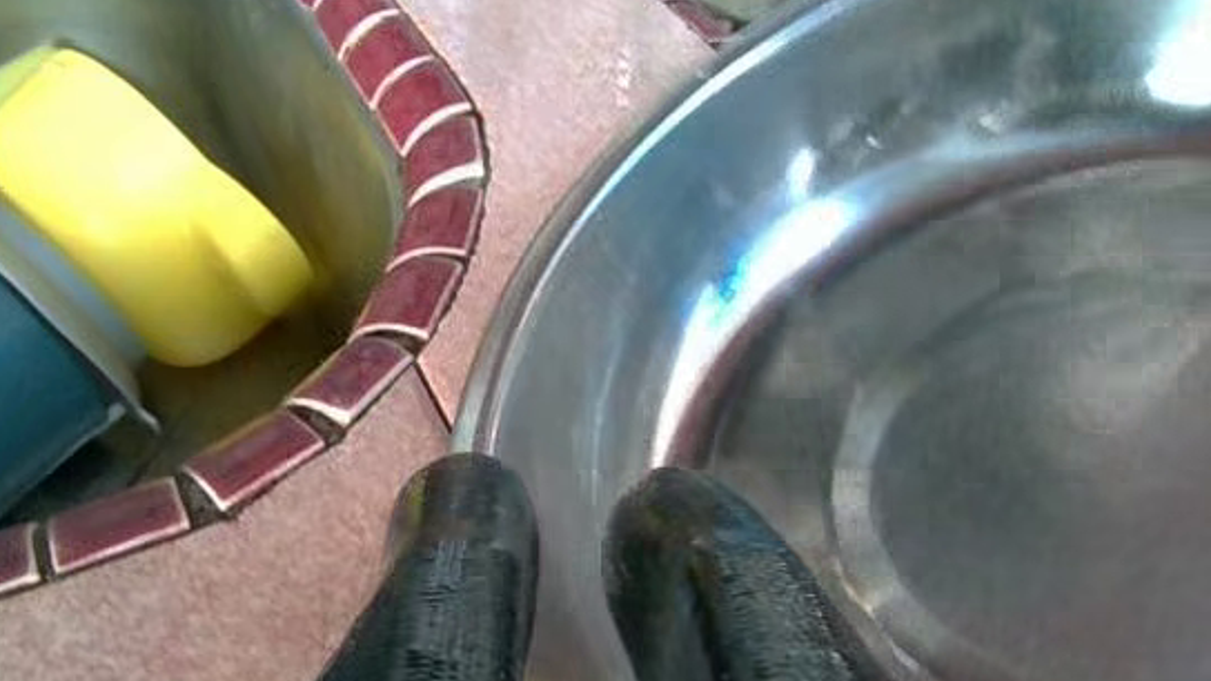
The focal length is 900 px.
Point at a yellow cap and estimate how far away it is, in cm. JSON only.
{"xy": [172, 239], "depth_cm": 25.7}
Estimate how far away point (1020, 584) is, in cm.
12.5
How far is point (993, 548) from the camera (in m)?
0.129
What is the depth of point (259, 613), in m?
0.117
